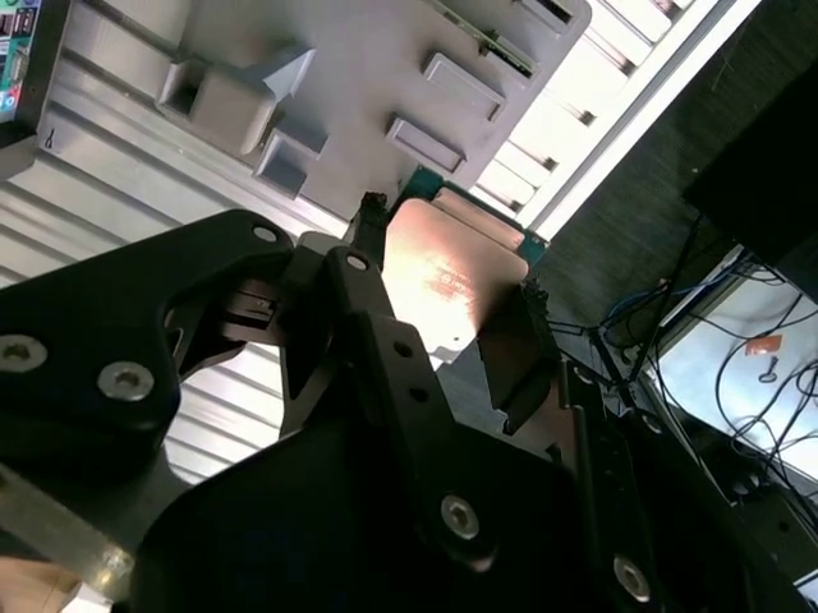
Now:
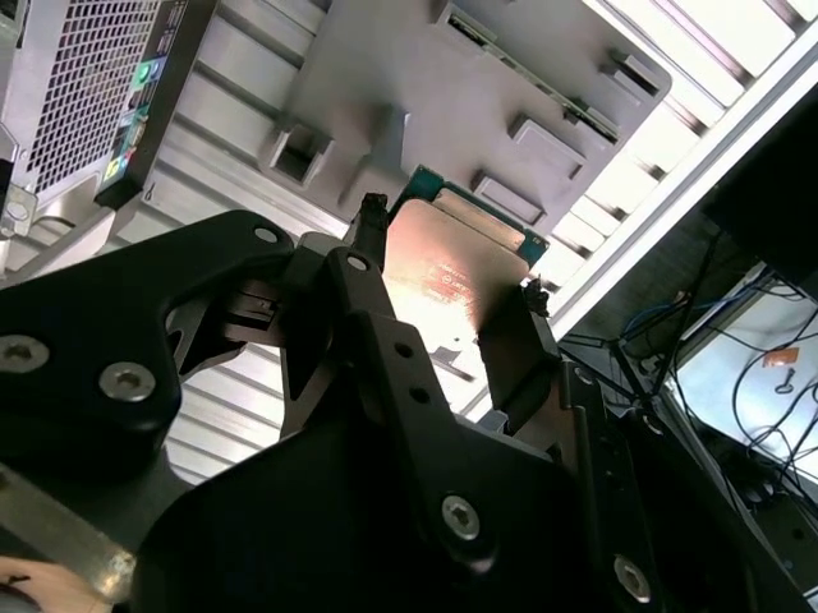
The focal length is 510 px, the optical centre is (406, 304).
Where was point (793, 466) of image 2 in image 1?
[778, 458]
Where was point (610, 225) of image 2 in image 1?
[540, 176]
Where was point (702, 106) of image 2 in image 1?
[628, 42]
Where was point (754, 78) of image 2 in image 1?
[682, 10]
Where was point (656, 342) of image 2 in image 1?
[636, 331]
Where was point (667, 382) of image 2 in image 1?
[649, 371]
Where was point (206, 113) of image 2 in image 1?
[101, 50]
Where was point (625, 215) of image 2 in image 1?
[555, 164]
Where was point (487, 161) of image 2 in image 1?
[401, 103]
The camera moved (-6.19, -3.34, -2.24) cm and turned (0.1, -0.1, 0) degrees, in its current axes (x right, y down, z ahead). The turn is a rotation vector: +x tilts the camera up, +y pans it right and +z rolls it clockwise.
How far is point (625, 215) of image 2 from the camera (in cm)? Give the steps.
Match in image 1: (555, 164)
Lens distortion: small
Corrected for the turn = (555, 164) rotated by (-0.1, 0.1, 0) degrees = (556, 165)
Parallax in x = 556 − 625 = -69 px
Pixels from centre = 556 − 406 = 150 px
Depth = (focal length × move right − pixels from centre × move ahead) ÷ parallax = (510 × (-6.19) − 150 × (-2.24)) ÷ (-69) = (-3156.9 − (-336)) ÷ (-69) = -2820.9 ÷ (-69) = 40.9 cm
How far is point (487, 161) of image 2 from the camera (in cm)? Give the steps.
Match in image 1: (401, 103)
Lens distortion: small
Corrected for the turn = (401, 103) rotated by (-0.1, 0.1, 0) degrees = (402, 104)
Parallax in x = 402 − 487 = -85 px
Pixels from centre = 402 − 406 = -4 px
Depth = (focal length × move right − pixels from centre × move ahead) ÷ parallax = (510 × (-6.19) − (-4) × (-2.24)) ÷ (-85) = (-3156.9 − 8.96) ÷ (-85) = -3165.86 ÷ (-85) = 37.2 cm
